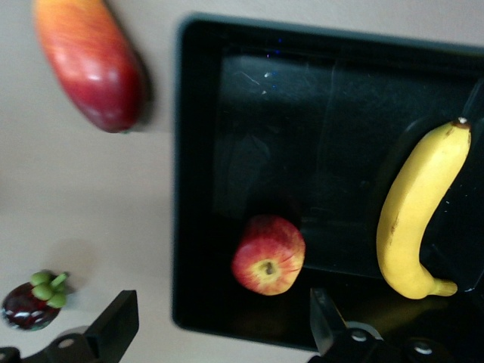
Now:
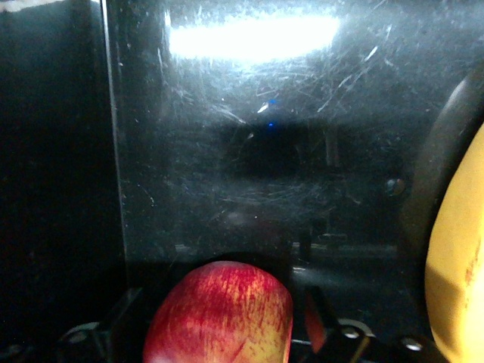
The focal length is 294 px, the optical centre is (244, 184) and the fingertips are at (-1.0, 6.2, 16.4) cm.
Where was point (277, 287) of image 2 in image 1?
[302, 237]
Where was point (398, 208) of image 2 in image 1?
[366, 195]
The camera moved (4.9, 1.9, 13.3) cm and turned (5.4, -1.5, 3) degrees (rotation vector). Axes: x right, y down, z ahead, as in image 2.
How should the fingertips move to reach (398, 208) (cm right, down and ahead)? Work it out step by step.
In image 1: (366, 195)
Lens distortion: small
With the camera's turn undone = (366, 195) rotated by (-5.4, 1.5, -3) degrees = (377, 216)
Shift in x = 377 − 398 = -21 px
Pixels from centre = 377 − 244 = 133 px
Depth = (focal length × move right − pixels from centre × move ahead) / shift = (294 × 4.9 − 133 × 13.3) / (-21) = (1440.6 − 1768.9) / (-21) = -328.3 / (-21) = 15.6 cm
Right of the camera = (x − centre x) × depth / focal length = (398 − 244) × 15.6 / 294 = 8.2 cm
Down from the camera = (y − centre y) × depth / focal length = (208 − 184) × 15.6 / 294 = 1.3 cm
From the fingertips = (right, down, depth) − fingertips = (8.2, 1.3, 15.6) − (-1.0, 6.2, 16.4) = (9.2, -4.9, -0.8) cm
Between the fingers? no
